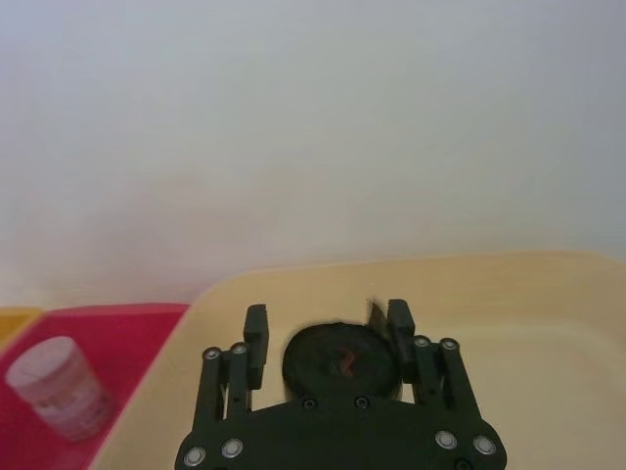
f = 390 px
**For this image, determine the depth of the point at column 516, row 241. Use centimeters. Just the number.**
35.6

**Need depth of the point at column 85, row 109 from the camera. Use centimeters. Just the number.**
35.3

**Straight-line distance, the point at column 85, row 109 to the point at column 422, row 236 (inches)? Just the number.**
13.3

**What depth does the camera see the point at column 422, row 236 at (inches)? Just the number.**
14.5

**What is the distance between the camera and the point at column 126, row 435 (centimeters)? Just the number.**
24.6

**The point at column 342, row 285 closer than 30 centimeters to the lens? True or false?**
false

